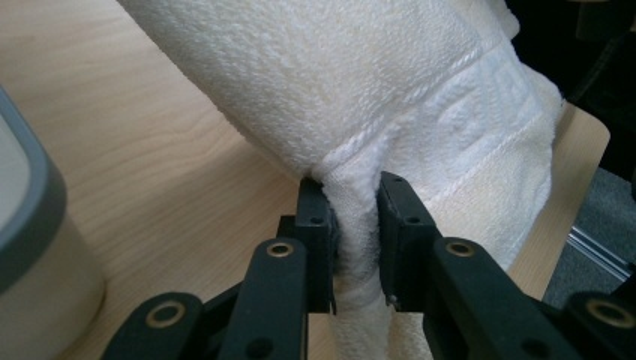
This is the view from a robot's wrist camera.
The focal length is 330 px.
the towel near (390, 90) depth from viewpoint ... 11.4 centimetres.
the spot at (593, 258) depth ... 120.4 centimetres.
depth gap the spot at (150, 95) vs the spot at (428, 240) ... 17.6 centimetres.
